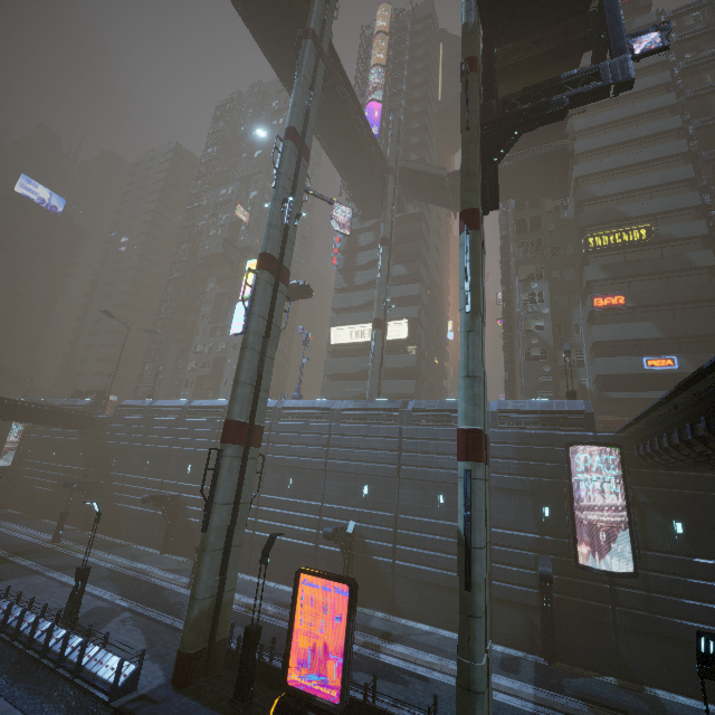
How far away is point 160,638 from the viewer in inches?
675

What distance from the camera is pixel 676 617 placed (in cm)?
1739

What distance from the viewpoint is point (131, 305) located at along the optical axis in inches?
3012

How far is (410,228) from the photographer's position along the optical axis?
1815 inches

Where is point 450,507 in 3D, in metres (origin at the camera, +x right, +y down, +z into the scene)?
(6.08, 9.80, 23.31)

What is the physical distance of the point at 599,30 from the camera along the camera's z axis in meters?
17.6

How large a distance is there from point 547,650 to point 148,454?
37.1 metres

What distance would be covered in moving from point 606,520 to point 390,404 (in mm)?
14806

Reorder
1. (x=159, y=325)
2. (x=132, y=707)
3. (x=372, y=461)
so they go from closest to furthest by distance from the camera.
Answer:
(x=132, y=707) < (x=372, y=461) < (x=159, y=325)

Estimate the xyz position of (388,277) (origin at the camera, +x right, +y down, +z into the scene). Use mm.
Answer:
(3051, -7932, 35500)

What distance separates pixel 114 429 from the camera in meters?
40.5

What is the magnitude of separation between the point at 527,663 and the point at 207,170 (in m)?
92.2

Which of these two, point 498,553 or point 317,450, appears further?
point 317,450

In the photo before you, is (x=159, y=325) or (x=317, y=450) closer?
(x=317, y=450)

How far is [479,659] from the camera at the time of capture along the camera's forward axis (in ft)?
33.2

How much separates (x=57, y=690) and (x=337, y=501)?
54.6 feet

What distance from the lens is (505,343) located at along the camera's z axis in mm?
37344

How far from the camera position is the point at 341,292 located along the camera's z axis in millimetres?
49188

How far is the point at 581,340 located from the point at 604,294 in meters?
4.70

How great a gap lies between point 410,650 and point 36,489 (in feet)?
159

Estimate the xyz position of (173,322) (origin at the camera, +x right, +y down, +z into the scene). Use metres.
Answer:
(-32.23, -6.17, 62.69)

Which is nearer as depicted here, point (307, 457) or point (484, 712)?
point (484, 712)

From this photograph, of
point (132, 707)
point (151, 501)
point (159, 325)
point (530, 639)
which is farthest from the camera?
point (159, 325)
